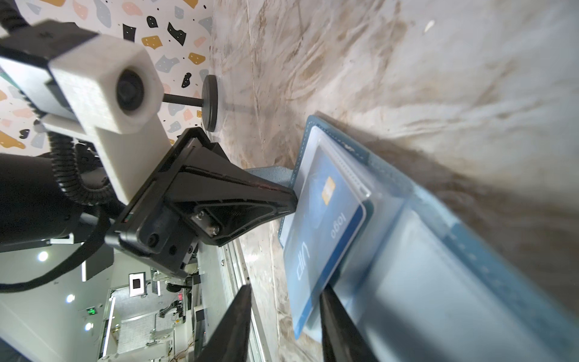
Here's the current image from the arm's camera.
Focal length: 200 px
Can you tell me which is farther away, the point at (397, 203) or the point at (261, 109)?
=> point at (261, 109)
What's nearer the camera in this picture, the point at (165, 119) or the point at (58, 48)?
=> point at (58, 48)
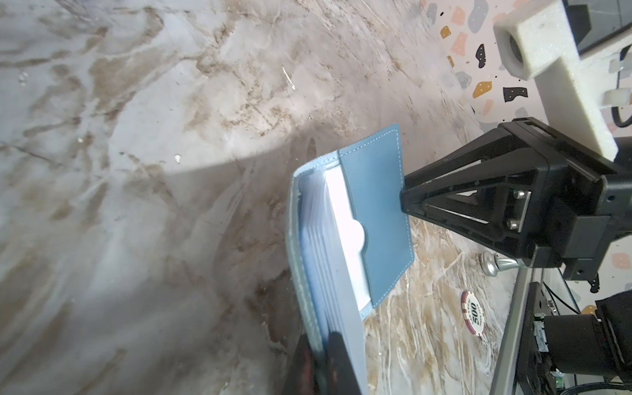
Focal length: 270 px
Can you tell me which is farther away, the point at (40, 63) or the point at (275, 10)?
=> point at (275, 10)
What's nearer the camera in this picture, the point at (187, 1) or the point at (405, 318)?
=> point at (187, 1)
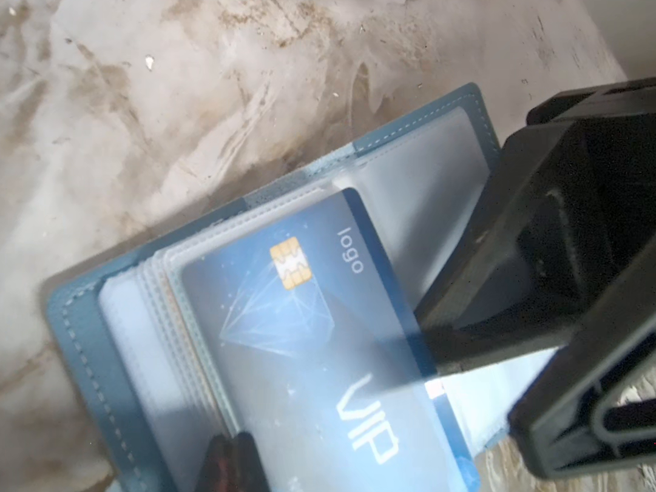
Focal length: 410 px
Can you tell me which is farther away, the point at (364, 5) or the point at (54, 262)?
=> point at (364, 5)
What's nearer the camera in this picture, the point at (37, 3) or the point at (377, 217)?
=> point at (37, 3)
